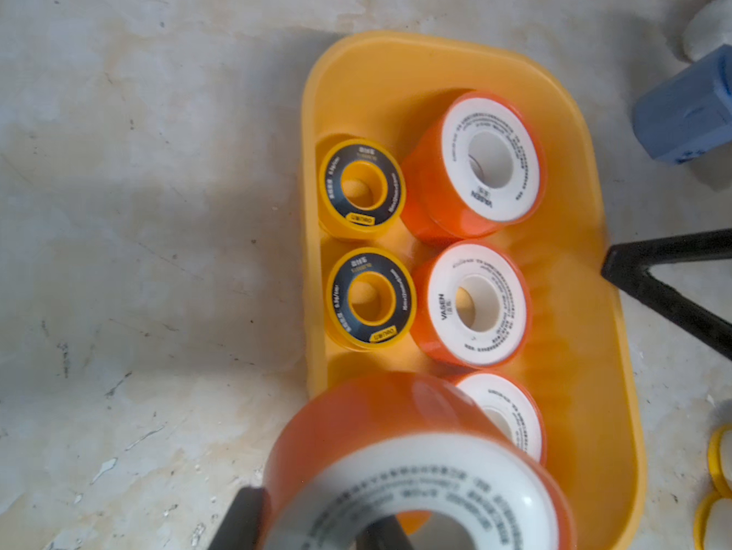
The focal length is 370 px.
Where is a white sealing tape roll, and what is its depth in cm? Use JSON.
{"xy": [502, 398], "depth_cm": 20.9}
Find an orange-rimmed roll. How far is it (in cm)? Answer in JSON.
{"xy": [388, 446], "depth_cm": 6.9}
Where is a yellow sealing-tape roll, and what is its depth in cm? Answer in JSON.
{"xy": [362, 183], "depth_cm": 21.4}
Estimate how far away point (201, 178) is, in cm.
21.7
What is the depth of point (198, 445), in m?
0.20
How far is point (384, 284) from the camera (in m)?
0.20
